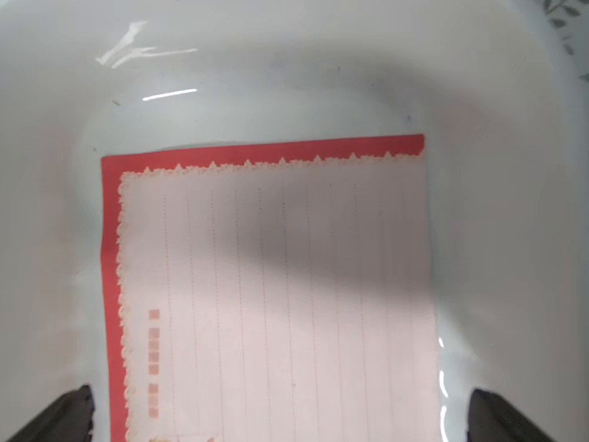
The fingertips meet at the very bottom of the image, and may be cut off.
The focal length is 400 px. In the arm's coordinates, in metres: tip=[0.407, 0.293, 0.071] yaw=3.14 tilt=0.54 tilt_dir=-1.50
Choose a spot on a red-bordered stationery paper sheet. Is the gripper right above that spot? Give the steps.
Red-bordered stationery paper sheet: at (272, 341)
Where the gripper would land: (293, 345)
Gap right in the picture ≈ -0.008 m
Gap up in the picture ≈ 0.001 m
Picture right, in the arm's axes = (cos(yaw), sin(yaw)) = (cos(3.14), sin(3.14)) = (-1.000, 0.002)
Picture up, in the arm's axes = (-sin(yaw), cos(yaw)) = (-0.002, -1.000)
Move = gap right × picture right + gap up × picture up = -0.008 × (-1.000, 0.002) + 0.001 × (-0.002, -1.000) = (0.008, -0.001) m
New position = tip + move = (0.407, 0.293) + (0.008, -0.001) = (0.415, 0.292) m
Distance to move = √(0.008² + (-0.001)²) = 0.008 m
Lined up (within 0.02 m)? 0.008 < 0.02, so yes
